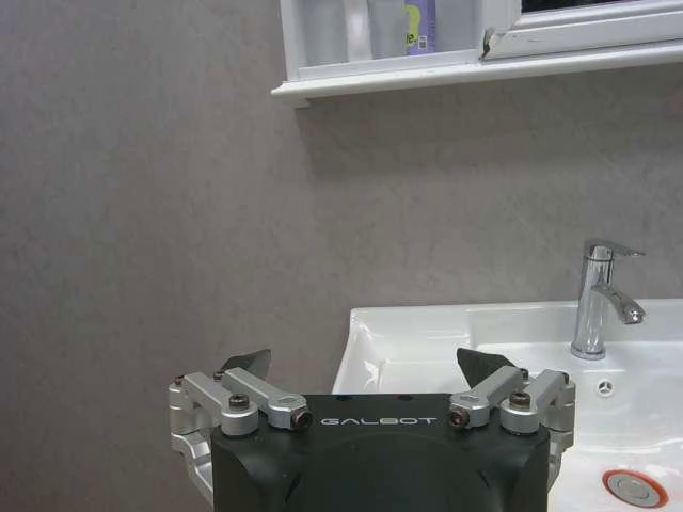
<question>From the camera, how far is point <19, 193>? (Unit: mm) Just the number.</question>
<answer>828</answer>
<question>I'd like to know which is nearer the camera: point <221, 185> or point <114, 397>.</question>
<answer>point <221, 185></answer>
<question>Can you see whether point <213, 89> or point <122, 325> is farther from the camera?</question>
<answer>point <122, 325></answer>
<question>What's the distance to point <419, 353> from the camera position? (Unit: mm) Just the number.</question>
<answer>715</answer>
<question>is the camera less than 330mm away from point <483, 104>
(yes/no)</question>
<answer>No.</answer>
